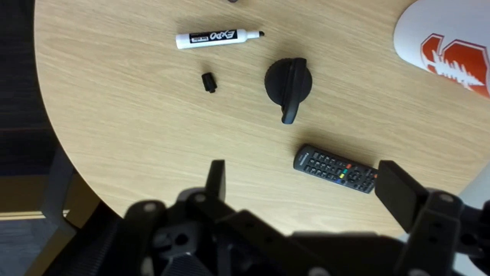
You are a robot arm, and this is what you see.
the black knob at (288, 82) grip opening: 6.4 cm
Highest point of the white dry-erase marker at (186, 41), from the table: 1.9 cm
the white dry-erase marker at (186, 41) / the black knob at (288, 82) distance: 14.7 cm
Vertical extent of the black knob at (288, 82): 6.2 cm
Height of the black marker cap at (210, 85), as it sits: 1.5 cm
